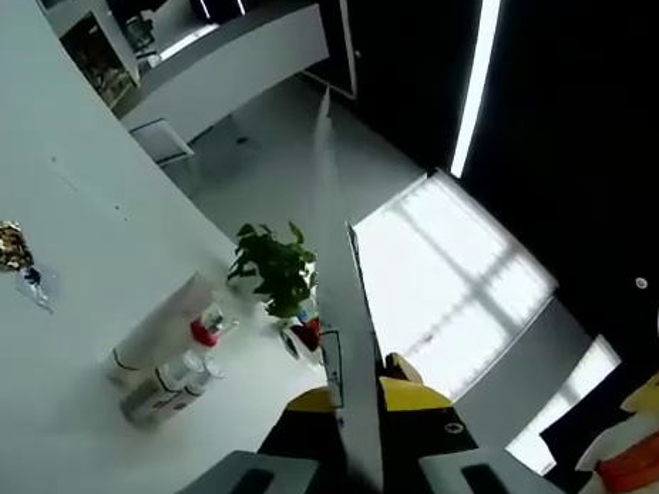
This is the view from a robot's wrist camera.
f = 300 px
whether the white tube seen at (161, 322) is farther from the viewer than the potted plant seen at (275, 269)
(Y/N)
N
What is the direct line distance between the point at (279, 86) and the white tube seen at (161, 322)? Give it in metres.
4.224 m
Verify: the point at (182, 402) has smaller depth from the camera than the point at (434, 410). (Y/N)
N
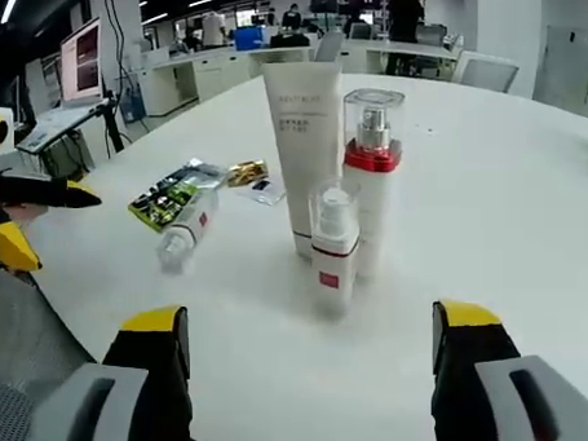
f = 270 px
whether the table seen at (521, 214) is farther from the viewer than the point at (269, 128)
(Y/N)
N
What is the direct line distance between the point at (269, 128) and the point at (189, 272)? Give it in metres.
0.396 m
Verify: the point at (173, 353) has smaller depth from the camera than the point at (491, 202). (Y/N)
Y
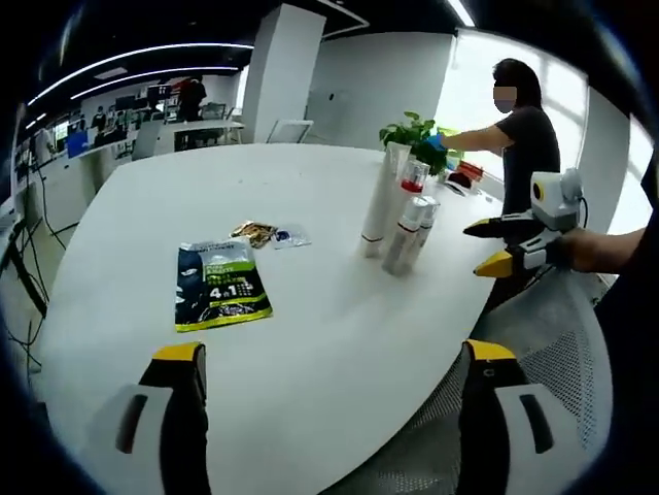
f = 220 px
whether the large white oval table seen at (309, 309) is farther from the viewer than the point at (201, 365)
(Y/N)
Y
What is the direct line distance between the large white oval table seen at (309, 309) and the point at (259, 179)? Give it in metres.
0.456 m
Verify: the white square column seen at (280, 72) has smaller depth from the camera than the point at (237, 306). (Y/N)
N
